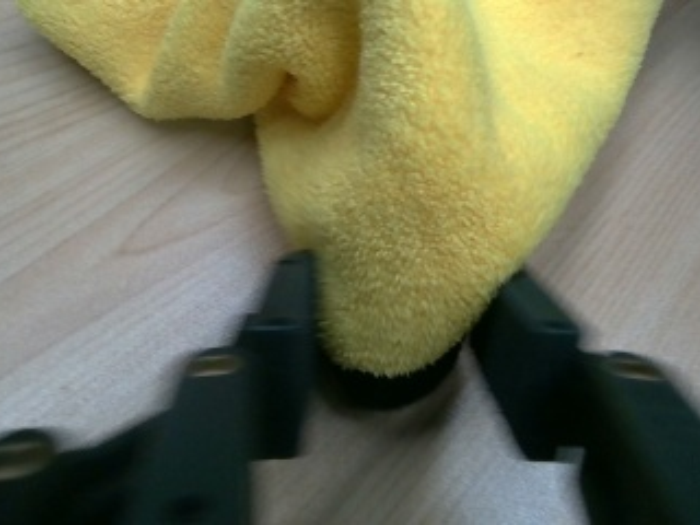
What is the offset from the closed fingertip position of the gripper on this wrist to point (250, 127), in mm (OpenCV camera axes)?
(-40, -49, 33)

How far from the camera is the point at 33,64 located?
146 mm

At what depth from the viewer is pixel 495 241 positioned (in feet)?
0.268

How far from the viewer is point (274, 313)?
75 millimetres

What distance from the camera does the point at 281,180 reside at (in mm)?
105

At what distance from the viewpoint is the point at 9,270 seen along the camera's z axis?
0.112 meters

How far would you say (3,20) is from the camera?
154 mm

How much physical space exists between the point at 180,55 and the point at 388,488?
10.9 cm

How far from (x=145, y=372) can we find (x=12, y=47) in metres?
0.119

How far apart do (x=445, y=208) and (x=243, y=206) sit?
0.231ft

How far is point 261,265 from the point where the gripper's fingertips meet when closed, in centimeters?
3.5

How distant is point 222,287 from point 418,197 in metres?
0.061

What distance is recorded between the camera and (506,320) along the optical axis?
0.081 metres

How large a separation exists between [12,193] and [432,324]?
113 millimetres

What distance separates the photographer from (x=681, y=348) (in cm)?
12.7

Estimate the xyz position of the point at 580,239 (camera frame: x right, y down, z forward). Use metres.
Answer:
(0.069, -0.007, 0.142)

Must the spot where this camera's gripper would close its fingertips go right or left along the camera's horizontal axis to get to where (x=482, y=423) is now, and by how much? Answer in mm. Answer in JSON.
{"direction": "right", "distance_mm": 22}

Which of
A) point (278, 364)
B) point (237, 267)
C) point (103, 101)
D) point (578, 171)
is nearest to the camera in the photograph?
point (278, 364)

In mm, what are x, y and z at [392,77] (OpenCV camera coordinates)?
(7, -30, 76)

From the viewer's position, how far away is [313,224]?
0.091m

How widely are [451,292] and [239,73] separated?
0.065 metres

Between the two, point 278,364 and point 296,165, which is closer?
point 278,364

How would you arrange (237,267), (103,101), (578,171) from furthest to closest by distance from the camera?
(103,101) → (237,267) → (578,171)

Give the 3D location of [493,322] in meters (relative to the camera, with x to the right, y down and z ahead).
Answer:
(0.026, 0.011, 0.085)

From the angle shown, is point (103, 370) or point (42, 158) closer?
point (103, 370)

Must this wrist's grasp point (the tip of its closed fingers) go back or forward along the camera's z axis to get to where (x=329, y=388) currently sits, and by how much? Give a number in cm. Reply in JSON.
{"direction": "back", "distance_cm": 2.1}

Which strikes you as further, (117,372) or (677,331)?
(677,331)
